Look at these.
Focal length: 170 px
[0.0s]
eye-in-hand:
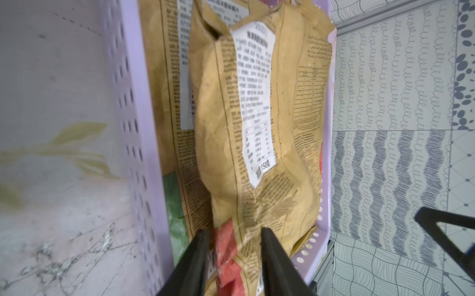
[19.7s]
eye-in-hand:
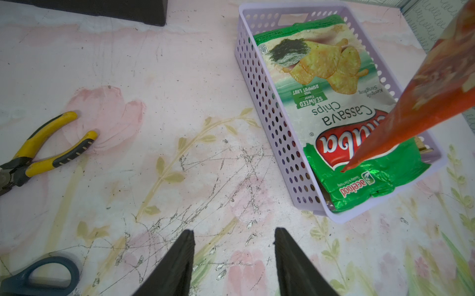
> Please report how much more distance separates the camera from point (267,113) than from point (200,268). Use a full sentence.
Along the optical axis, point (267,113) is offset behind point (200,268) by 2.3 inches.
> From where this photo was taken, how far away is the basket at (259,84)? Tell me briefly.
The depth of the basket at (259,84) is 11.0 inches.
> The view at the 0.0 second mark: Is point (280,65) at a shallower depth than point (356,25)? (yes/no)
yes
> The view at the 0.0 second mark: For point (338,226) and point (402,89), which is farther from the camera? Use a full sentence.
Comparing point (402,89) and point (338,226), the more distant object is point (338,226).
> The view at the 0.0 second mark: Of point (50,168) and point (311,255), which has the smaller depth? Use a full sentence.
Between point (311,255) and point (50,168), the nearer to the camera turns out to be point (50,168).
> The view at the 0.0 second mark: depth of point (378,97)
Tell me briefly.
The scene depth at point (378,97) is 21.0 inches.
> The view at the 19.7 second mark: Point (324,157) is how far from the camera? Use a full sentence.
The estimated depth of point (324,157) from the camera is 8.8 inches.
